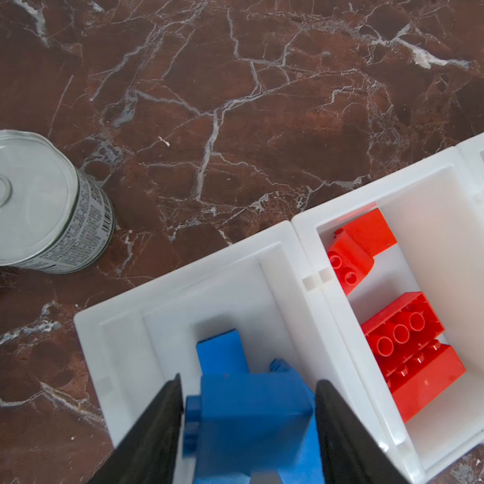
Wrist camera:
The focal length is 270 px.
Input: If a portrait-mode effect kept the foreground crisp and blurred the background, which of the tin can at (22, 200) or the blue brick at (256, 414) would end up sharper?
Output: the blue brick
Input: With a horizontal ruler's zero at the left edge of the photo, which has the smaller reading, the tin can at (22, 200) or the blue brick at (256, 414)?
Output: the tin can
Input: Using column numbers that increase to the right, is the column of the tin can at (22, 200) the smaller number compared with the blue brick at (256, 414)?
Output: yes
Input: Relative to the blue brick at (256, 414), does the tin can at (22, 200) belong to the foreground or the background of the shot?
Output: the background
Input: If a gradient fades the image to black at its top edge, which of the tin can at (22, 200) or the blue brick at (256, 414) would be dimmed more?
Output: the tin can
